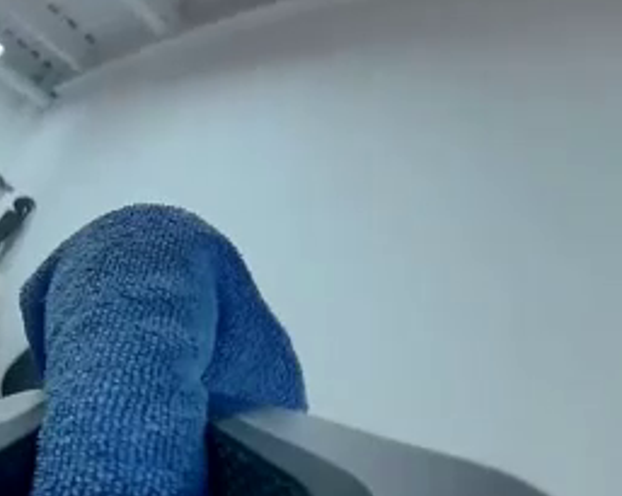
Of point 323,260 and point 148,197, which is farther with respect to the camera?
point 148,197

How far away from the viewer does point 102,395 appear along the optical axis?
6.7 centimetres

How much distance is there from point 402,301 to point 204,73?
1.558 metres

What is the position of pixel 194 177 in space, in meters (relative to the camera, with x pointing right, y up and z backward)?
(-0.481, 0.304, -1.521)

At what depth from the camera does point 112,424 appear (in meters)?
0.065

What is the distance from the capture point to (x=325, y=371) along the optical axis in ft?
3.212

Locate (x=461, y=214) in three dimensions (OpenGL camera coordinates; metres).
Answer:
(0.377, 0.078, -0.986)

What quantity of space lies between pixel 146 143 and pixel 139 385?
2.030 metres

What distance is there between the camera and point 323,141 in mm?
1282

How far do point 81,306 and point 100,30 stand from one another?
10.243ft

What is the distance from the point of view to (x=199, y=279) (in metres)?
0.096

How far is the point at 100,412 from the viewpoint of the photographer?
6.5 centimetres

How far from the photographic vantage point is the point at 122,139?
1.979 metres

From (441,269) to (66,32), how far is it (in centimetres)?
314.2

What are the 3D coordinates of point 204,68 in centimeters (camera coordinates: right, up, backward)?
(-51.8, 99.2, -184.8)

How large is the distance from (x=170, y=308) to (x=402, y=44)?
142.8 cm

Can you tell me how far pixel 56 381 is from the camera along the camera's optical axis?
6.8 cm

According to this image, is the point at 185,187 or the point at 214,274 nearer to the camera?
the point at 214,274

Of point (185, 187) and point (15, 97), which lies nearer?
point (185, 187)

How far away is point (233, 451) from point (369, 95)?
51.91 inches

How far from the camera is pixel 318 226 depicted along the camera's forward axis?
116.8 centimetres

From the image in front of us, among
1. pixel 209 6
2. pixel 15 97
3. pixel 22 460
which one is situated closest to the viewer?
pixel 22 460

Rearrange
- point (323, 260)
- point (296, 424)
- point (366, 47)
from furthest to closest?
1. point (366, 47)
2. point (323, 260)
3. point (296, 424)
